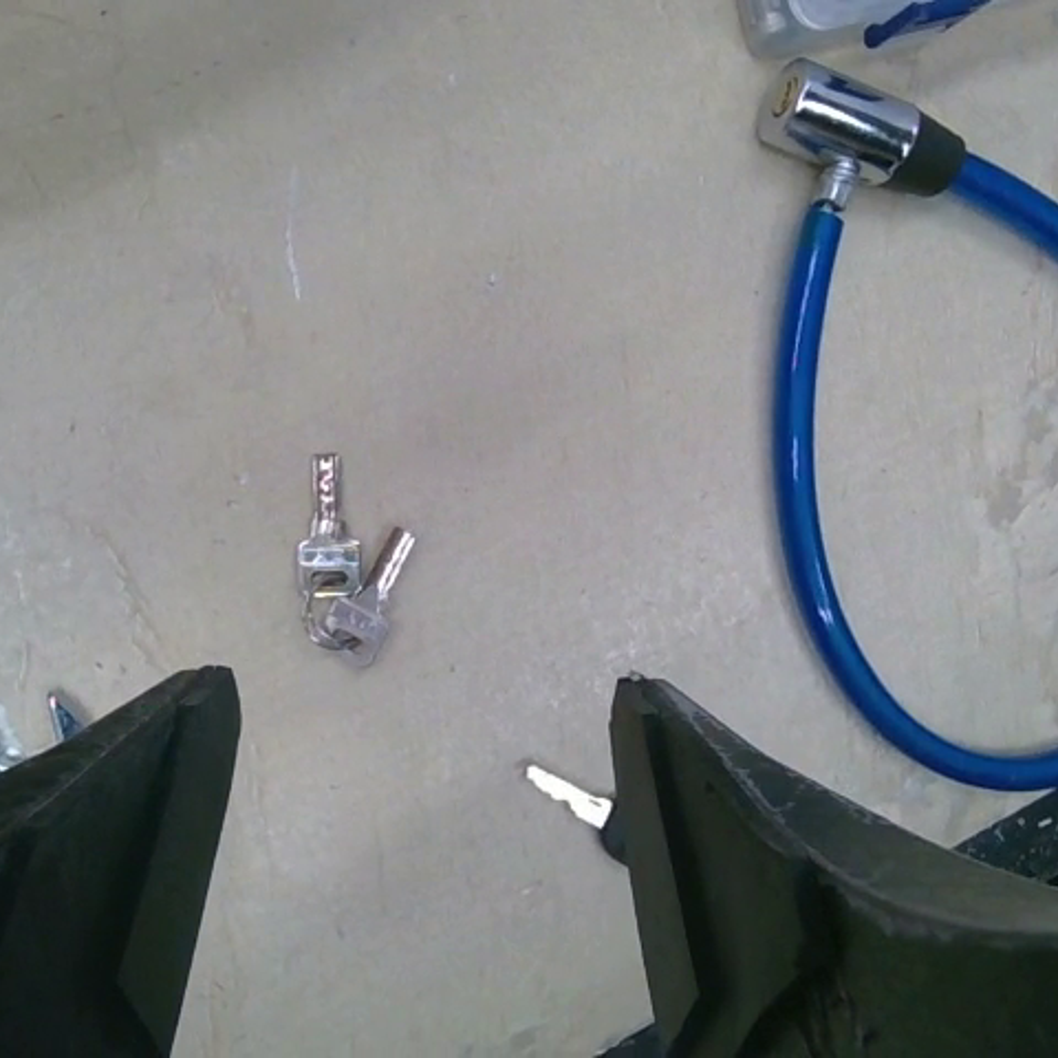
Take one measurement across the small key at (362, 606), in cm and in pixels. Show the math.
Actual size ≈ 4.0 cm
Edges: (342, 655), (397, 527)
Size in the image = √((397 − 342)² + (655 − 527)²) = 139 px
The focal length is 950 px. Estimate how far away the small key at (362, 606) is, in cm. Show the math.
Distance = focal length × actual size / size in the image = 950 × 4.0 / 139 = 27.3 cm
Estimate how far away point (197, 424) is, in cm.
26.3
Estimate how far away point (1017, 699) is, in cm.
33.1
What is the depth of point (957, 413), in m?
0.316
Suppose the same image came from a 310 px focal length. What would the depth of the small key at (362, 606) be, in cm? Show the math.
Distance = focal length × actual size / size in the image = 310 × 4.0 / 139 = 8.9 cm
